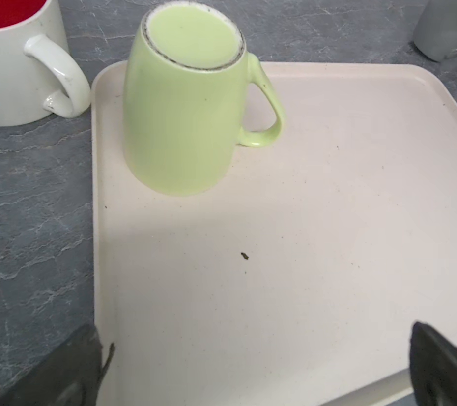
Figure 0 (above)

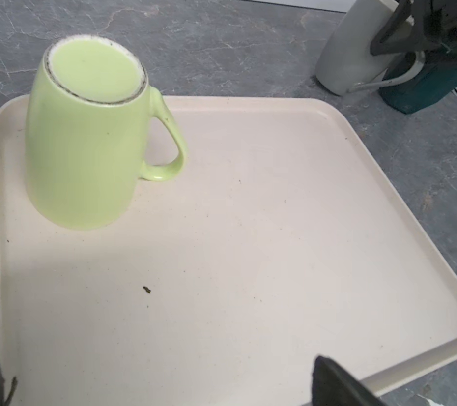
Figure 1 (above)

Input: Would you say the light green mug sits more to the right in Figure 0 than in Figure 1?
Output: yes
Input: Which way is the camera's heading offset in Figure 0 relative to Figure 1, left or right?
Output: left
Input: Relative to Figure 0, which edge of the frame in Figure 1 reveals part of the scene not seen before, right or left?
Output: right
